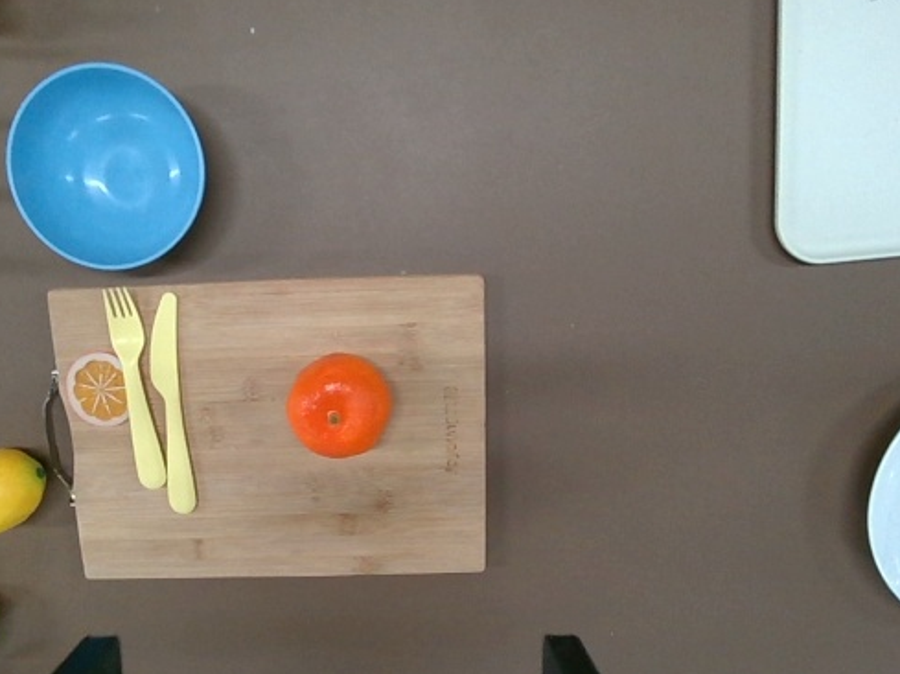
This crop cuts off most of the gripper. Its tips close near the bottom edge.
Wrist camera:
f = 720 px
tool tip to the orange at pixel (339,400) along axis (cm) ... 32.9
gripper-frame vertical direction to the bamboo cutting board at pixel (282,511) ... down
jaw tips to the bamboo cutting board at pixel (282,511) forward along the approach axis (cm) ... 39.8
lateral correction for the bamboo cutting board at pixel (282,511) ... left
